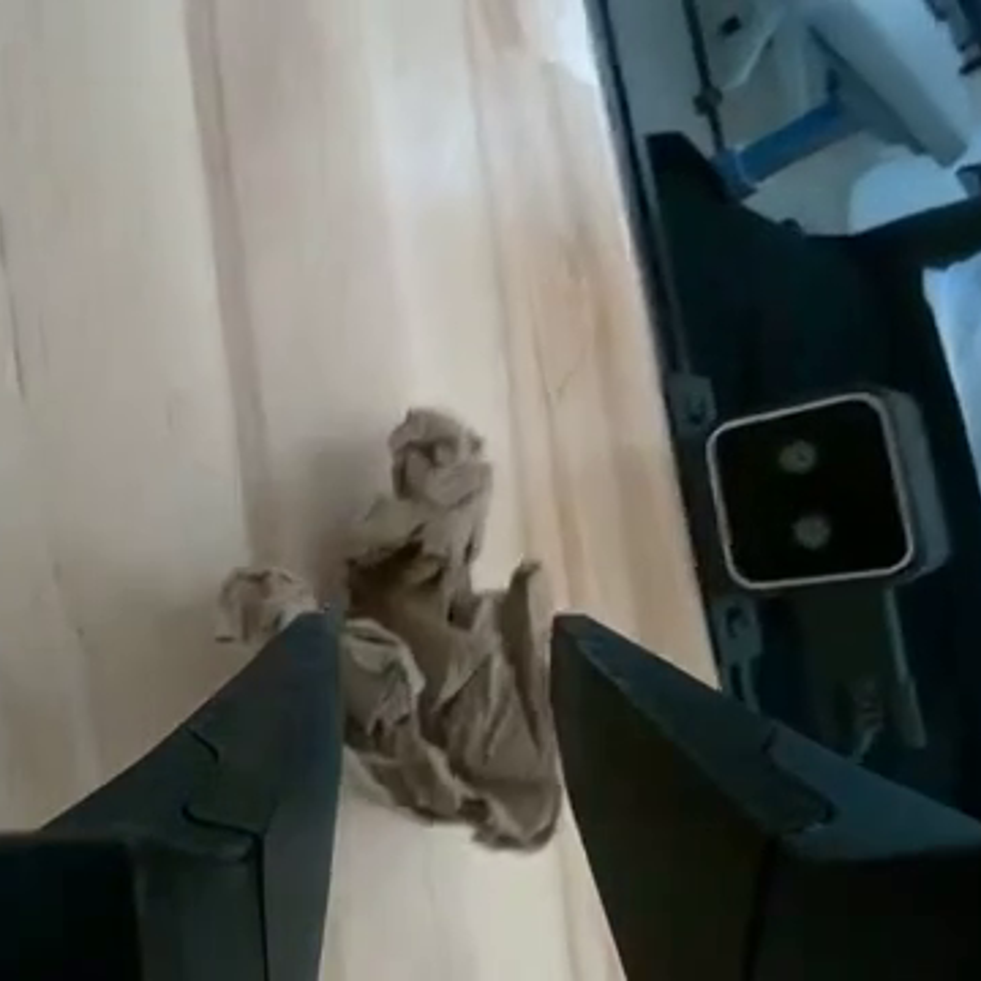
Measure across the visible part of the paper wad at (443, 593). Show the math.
Physical size ≈ 6.7 cm
Edge pixels: (435, 411), (455, 822)
Size in the image = sqrt((455 - 435)^2 + (822 - 411)^2) = 411 px
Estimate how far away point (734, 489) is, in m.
0.224
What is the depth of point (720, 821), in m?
0.064
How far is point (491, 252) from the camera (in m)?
0.201
